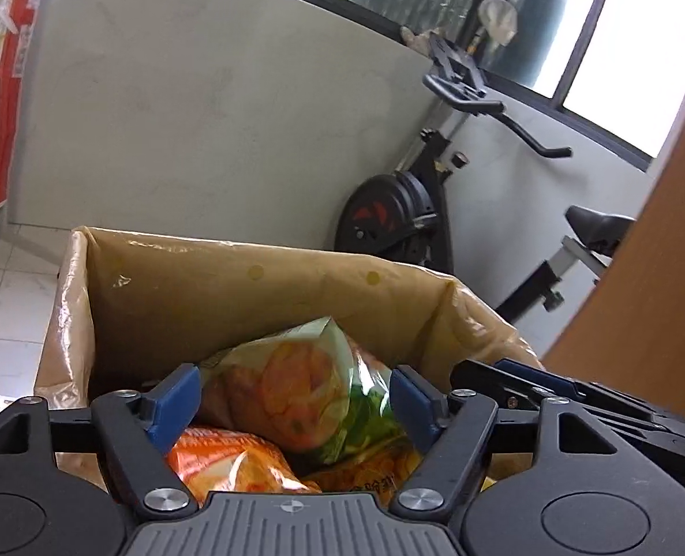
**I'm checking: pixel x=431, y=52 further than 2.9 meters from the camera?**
No.

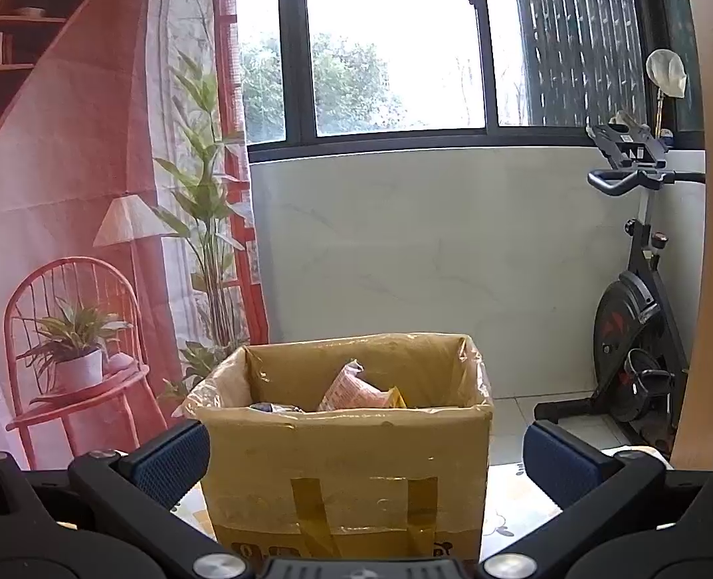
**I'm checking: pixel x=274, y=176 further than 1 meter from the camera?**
Yes.

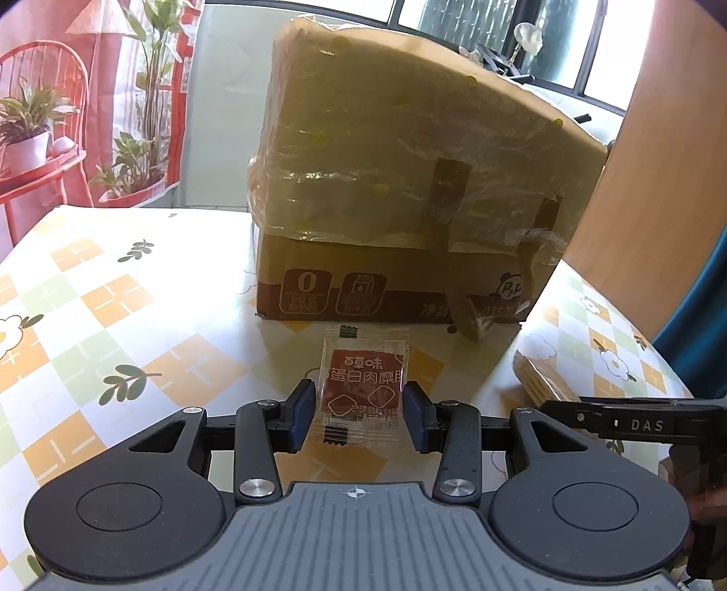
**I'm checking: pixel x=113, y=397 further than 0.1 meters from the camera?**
Yes.

